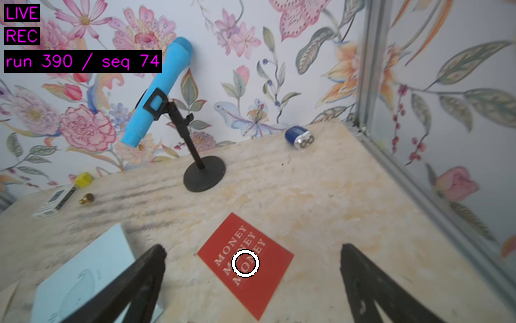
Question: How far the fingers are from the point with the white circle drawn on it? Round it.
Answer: 23 centimeters

